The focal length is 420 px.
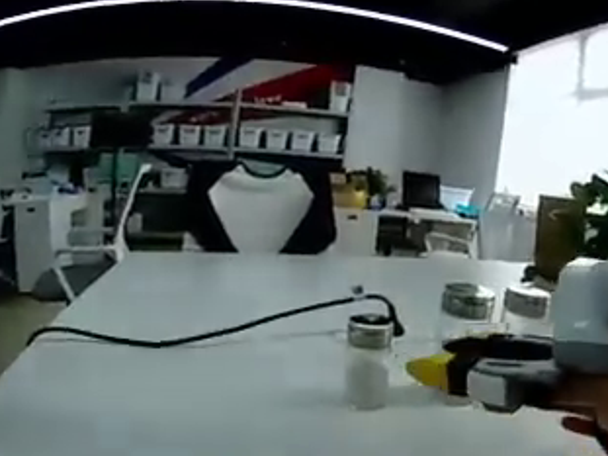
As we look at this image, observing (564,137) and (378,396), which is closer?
(378,396)

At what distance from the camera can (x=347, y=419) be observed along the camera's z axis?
14.35 inches

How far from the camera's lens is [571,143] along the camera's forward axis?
117.95 inches

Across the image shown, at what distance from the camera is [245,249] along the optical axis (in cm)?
121.5

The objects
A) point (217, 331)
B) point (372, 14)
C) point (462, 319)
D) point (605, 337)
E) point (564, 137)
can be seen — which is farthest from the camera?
point (372, 14)

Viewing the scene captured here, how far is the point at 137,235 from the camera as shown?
16.070 ft

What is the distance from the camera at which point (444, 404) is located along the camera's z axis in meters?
0.387

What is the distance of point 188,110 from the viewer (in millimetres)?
5152

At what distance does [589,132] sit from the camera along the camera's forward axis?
2.767 metres

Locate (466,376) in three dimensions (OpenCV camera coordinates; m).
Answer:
(0.110, 0.103, 0.256)

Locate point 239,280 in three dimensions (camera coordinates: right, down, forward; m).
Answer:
(-0.140, 0.108, 0.871)

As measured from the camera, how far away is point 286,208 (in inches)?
50.22

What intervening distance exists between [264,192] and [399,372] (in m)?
0.895

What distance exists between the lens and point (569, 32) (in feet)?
9.432

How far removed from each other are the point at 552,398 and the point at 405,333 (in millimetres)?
395

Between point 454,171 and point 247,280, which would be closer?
point 247,280

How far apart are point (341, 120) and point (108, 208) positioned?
9.909ft

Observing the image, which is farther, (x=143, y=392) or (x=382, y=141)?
(x=382, y=141)

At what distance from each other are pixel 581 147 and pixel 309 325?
10.888ft

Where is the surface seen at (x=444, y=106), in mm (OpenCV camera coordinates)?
(1880, -1757, 5397)

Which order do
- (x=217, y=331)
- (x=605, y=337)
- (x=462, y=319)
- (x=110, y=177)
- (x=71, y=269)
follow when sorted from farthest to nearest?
(x=110, y=177) > (x=71, y=269) > (x=217, y=331) > (x=462, y=319) > (x=605, y=337)

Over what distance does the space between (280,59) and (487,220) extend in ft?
14.108

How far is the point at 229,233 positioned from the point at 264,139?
4.042 meters
